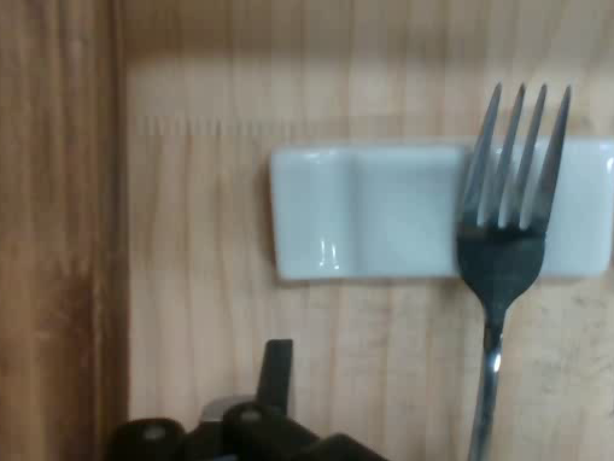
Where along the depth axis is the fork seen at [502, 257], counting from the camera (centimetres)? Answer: 22.9 centimetres.
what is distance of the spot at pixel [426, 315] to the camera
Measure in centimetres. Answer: 25.6 centimetres.
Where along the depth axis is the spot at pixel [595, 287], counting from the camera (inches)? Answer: 9.8 inches.
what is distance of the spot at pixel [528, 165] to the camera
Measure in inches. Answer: 8.8 inches.
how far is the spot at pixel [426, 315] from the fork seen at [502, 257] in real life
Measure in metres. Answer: 0.040 metres.
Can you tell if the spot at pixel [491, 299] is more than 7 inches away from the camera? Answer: Yep.
